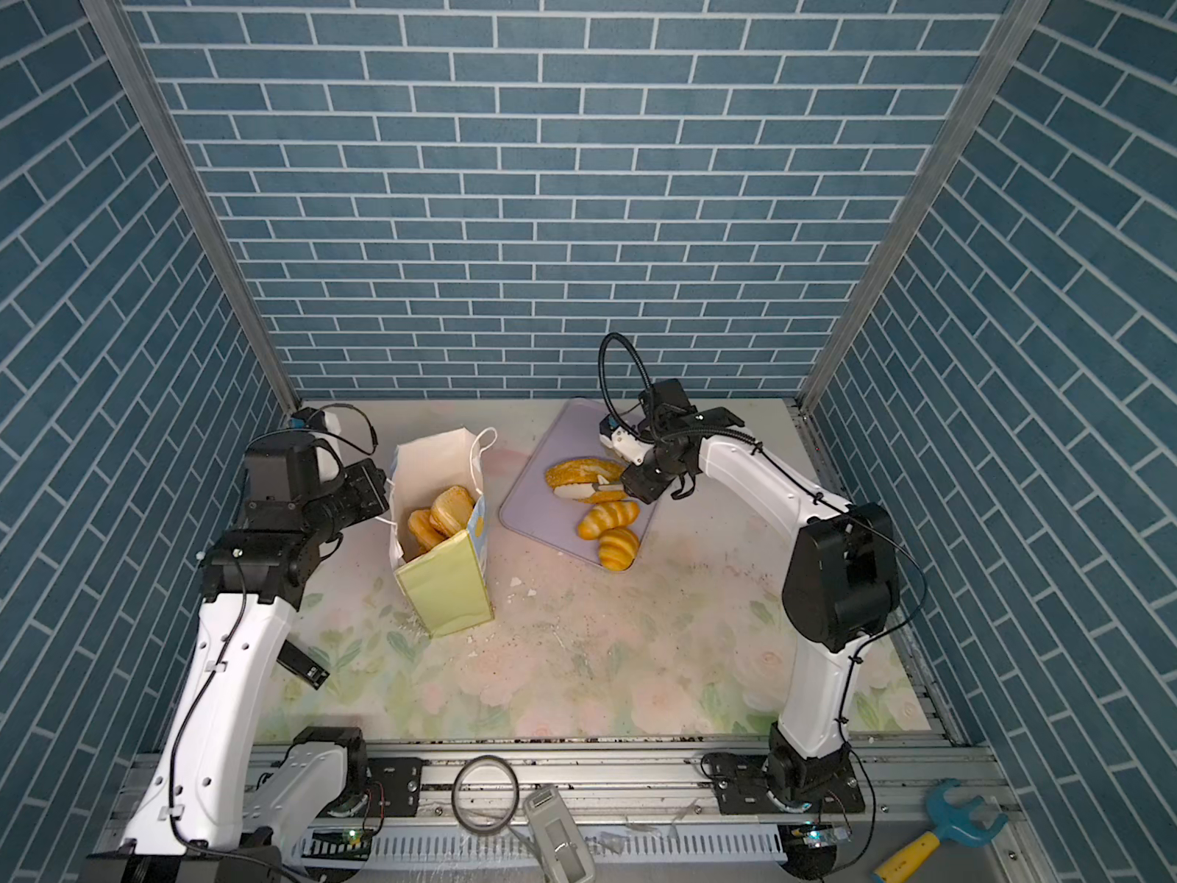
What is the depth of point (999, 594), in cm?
76.4
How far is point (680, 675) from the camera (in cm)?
85.4
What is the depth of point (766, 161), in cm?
87.9
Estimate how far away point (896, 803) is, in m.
0.746
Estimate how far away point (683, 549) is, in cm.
100.2
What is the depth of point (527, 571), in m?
0.971
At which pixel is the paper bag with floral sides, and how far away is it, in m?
(437, 496), 0.850 m
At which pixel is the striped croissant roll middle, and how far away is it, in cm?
(597, 519), 100.3 cm
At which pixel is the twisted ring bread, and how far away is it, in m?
(423, 533), 0.834 m
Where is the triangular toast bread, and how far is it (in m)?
(450, 513), 0.823 m
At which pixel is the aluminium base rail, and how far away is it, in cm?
(630, 805), 74.0 cm
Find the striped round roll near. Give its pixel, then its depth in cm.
(618, 547), 95.1 cm
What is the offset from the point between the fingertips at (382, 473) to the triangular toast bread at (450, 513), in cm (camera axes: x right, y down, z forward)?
8.0, 6.5, 8.4
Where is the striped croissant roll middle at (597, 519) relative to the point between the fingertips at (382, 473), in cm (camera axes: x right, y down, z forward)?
32.7, 9.6, 26.3
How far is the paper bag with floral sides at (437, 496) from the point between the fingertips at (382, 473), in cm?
13.0
